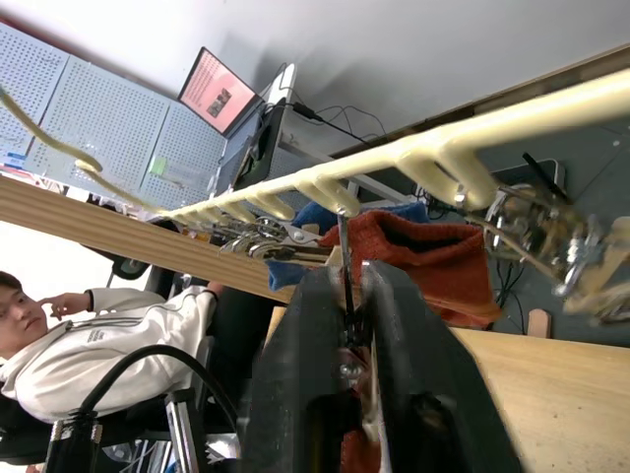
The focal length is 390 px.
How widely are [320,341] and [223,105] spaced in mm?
1338

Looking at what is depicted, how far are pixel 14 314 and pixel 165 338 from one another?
1.346 ft

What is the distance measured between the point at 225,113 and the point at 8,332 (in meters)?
0.917

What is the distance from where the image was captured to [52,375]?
103.3 cm

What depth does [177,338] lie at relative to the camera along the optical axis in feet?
3.808

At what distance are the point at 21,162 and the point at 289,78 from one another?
108.8cm

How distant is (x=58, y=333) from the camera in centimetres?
112.7

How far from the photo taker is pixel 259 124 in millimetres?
1160

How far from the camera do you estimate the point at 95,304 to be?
131.4 cm

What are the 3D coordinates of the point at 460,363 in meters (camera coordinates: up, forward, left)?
(-0.022, 0.065, -0.025)

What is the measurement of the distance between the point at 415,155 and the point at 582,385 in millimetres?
298

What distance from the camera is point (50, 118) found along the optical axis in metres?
1.391

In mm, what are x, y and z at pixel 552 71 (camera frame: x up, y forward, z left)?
(449, 1047, -655)

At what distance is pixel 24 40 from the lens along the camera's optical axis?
1339mm

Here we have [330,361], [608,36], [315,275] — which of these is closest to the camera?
[330,361]

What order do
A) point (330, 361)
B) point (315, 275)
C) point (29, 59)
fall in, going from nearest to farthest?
point (330, 361), point (315, 275), point (29, 59)

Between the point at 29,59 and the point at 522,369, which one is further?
the point at 29,59

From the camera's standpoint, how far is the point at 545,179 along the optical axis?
96.1 cm

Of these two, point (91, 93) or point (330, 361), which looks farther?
point (91, 93)

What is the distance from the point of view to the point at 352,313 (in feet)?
0.312

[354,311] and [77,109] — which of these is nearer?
[354,311]

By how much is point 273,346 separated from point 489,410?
38mm

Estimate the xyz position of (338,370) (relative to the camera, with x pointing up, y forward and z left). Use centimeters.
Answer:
(-2.2, 6.3, -0.4)
